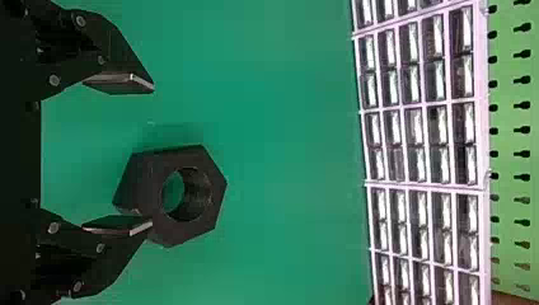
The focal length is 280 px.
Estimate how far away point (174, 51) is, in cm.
29.4
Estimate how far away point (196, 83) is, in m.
0.313
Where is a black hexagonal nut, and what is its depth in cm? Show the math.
Pixel: (190, 220)
Edges: (115, 205), (224, 190)
Apparent size = √((224 - 115)² + (205 - 190)²) = 110 px
Physical size ≈ 9.9 cm
Depth = focal length × physical size / apparent size = 280 × 9.9 / 110 = 25.2 cm
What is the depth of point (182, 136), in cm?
29.9
